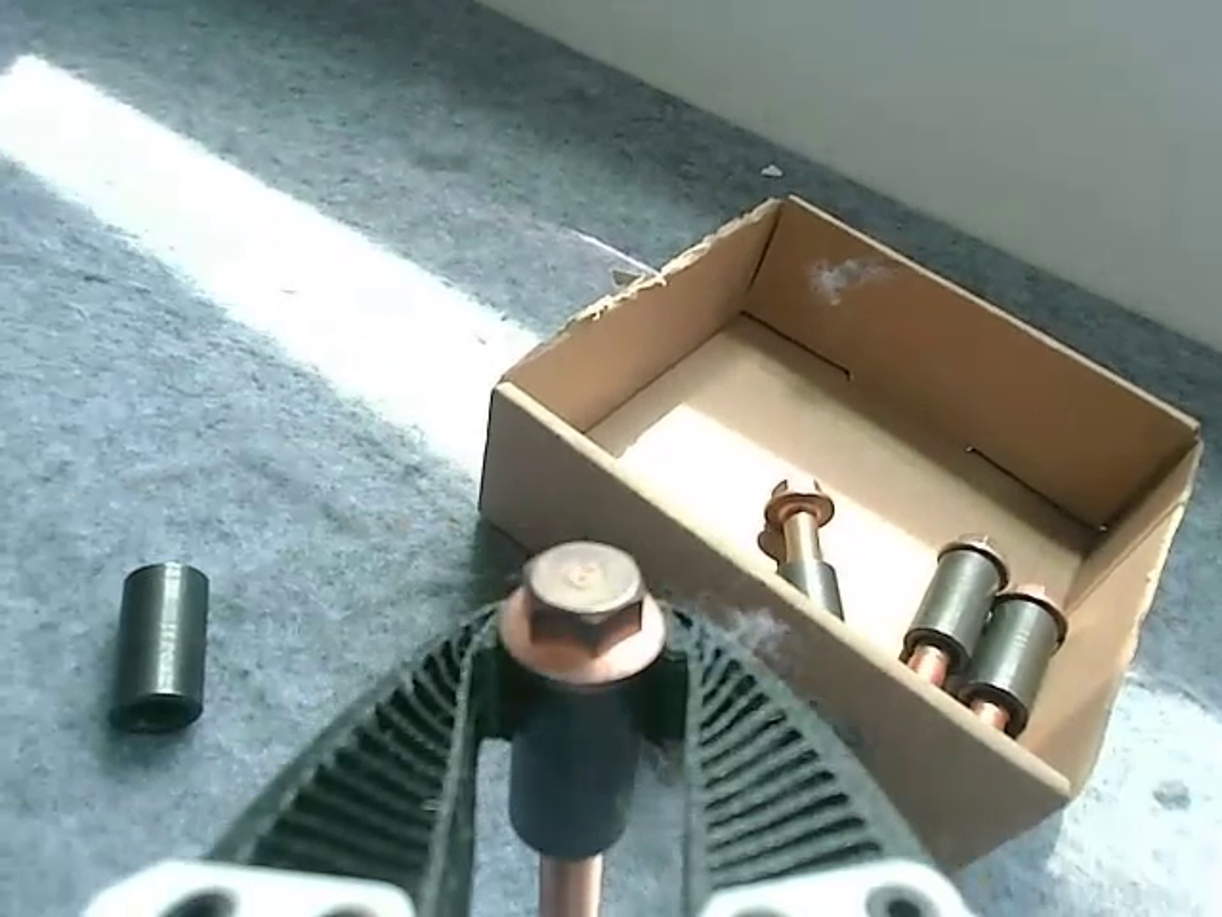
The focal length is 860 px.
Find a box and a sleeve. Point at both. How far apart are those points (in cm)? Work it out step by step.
Box: pixel (631, 501), depth ≈ 20.0 cm
Sleeve: pixel (569, 774), depth ≈ 11.4 cm
Difference in the image plane ≈ 3.3 cm
Depth difference = 20.0 − 11.4 = 8.6 cm
Distance = √(difference in the image plane² + depth difference²) = √(3.3² + 8.6²) = 9.2 cm
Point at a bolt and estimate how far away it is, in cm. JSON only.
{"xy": [583, 608], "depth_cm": 10.5}
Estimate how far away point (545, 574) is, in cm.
10.9
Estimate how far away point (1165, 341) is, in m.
0.402
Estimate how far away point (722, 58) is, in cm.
44.8
